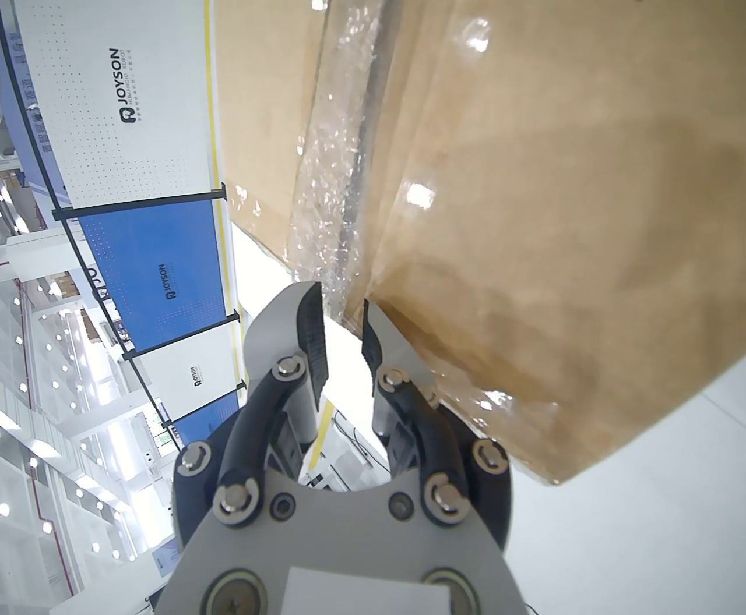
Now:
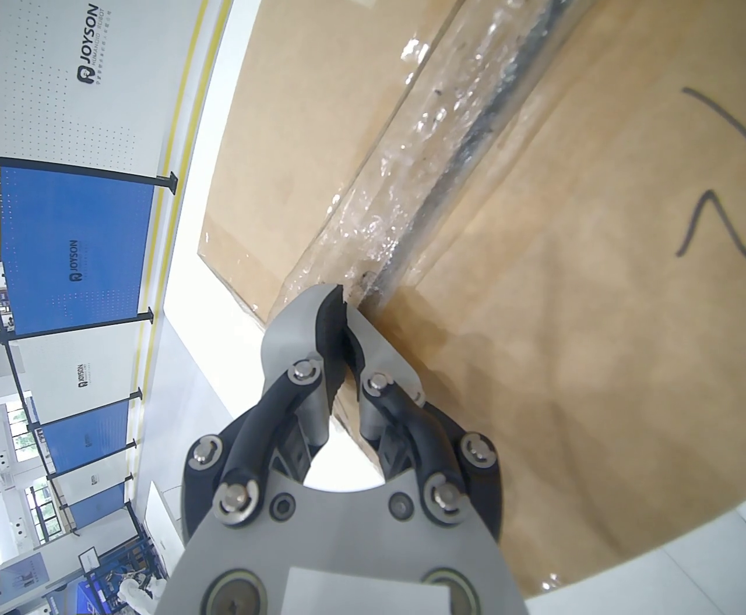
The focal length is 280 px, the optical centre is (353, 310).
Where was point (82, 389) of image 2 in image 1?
[198, 387]
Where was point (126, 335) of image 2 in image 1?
[221, 336]
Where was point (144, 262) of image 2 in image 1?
[220, 271]
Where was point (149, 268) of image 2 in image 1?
[226, 274]
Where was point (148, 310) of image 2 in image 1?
[234, 311]
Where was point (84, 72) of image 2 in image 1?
[125, 113]
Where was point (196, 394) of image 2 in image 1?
hidden
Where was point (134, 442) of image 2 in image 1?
hidden
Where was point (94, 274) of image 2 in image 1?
[184, 289]
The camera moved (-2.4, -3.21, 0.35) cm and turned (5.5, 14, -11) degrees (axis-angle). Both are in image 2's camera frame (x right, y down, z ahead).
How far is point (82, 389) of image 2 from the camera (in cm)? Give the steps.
Same point in image 1: (198, 387)
Lens distortion: too large to triangulate
Depth by eye ~ 281.7 cm
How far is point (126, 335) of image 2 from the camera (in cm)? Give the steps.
Same point in image 1: (221, 336)
Lens distortion: too large to triangulate
Depth by eye ~ 283.0 cm
